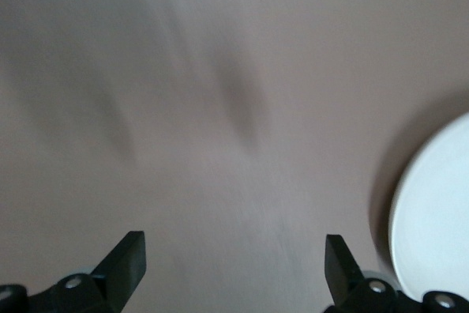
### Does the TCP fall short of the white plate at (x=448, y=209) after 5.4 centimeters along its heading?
Yes

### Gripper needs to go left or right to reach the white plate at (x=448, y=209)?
Hmm, right.

